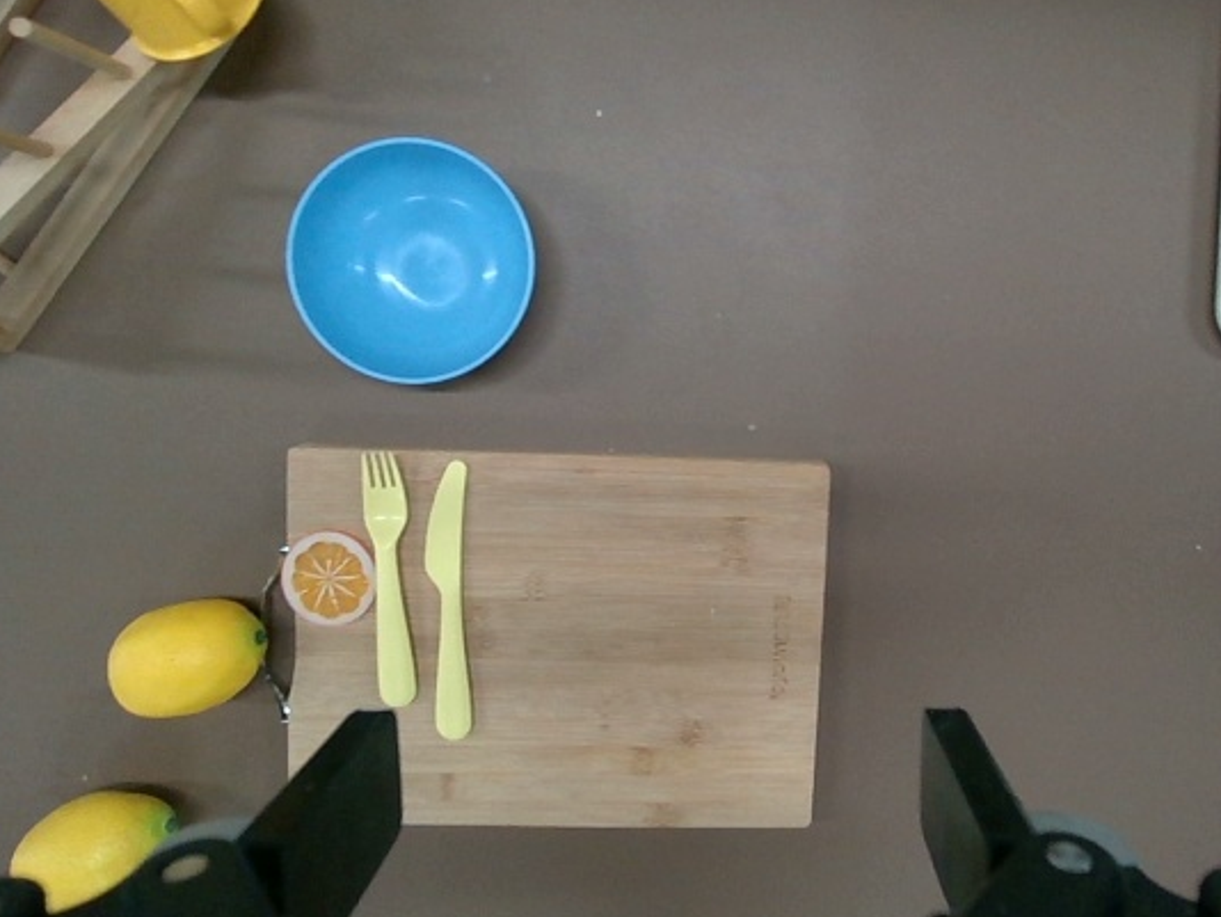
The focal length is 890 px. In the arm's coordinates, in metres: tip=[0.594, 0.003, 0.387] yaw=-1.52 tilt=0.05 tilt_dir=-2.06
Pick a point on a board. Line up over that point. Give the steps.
Board: at (620, 639)
Going straight down, the gripper lands at: (675, 422)
Gap right in the image ≈ -0.037 m
Gap up in the image ≈ -0.132 m
Image right, in the arm's axes = (cos(yaw), sin(yaw)) = (cos(-1.52), sin(-1.52)) = (0.051, -0.999)
Image up, in the arm's axes = (-sin(yaw), cos(yaw)) = (0.999, 0.051)
Move = gap right × image right + gap up × image up = -0.037 × (0.051, -0.999) + (-0.132) × (0.999, 0.051) = (-0.134, 0.030) m
Target = tip + move = (0.594, 0.003) + (-0.134, 0.030) = (0.460, 0.033) m
Distance to move = √((-0.134)² + 0.030²) = 0.137 m
Lined up already (within 0.02 m)? 0.137 ≥ 0.02, so no
